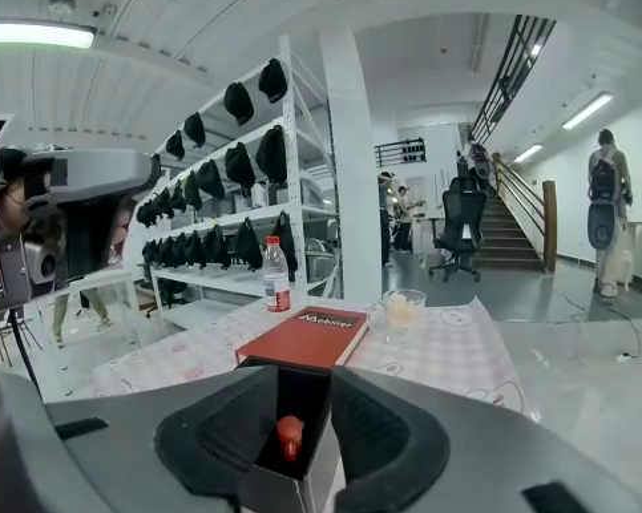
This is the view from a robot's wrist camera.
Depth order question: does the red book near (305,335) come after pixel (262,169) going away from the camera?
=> no
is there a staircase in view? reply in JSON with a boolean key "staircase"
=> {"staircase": true}
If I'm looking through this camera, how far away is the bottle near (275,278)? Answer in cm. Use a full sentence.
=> The distance from the camera to the bottle near (275,278) comes out to 48.5 cm.
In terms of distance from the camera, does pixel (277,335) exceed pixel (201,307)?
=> no
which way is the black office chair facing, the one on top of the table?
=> The black office chair isn't on a table, it's standing on the floor near the stairs.
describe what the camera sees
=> A gripper's dark jaws are in front of a table with a checkered cloth holding a red book-like box, a bottle and a clear cup, in a white workshop with shelves of black items, a staircase and a few people in the background.
